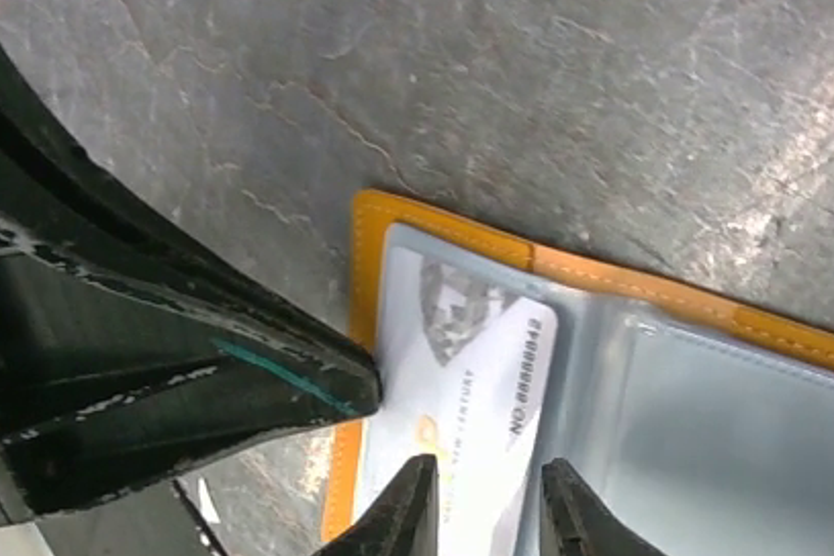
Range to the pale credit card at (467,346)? Roughly 18 cm.
